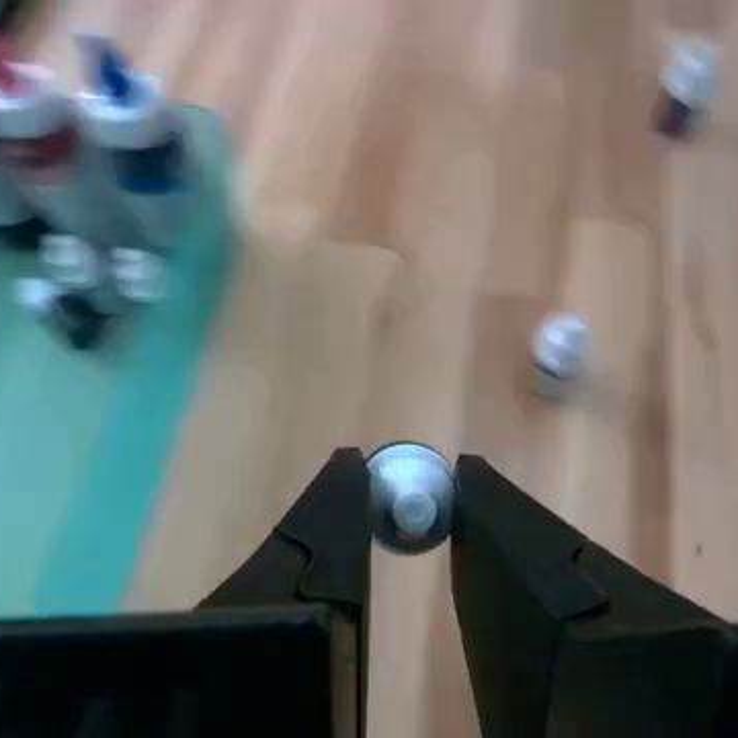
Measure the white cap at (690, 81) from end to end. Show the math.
True size ≈ 2.9 cm
Edge pixels: (689, 105), (694, 42)
Apparent size = √((694 − 689)² + (105 − 42)²) = 63 px
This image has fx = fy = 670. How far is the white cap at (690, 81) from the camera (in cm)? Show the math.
Depth = focal length × true size / apparent size = 670 × 2.9 / 63 = 30.8 cm
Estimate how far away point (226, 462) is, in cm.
28.2
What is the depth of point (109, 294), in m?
0.312
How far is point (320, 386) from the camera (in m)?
0.295
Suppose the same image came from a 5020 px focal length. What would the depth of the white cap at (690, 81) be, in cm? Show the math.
Depth = focal length × true size / apparent size = 5020 × 2.9 / 63 = 231.1 cm
